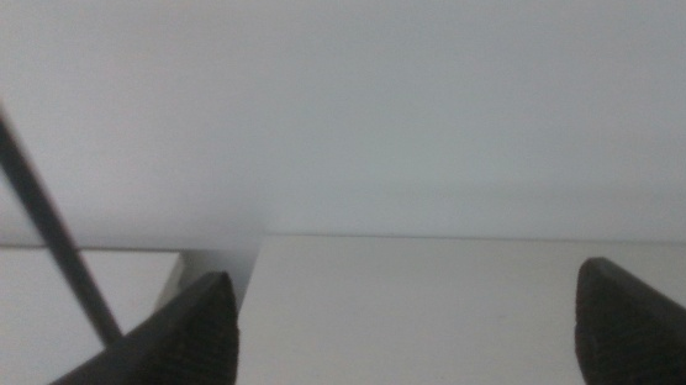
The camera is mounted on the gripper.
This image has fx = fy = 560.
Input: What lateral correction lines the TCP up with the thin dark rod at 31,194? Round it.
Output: 0.25 meters left
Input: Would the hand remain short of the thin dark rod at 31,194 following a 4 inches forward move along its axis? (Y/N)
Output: Y
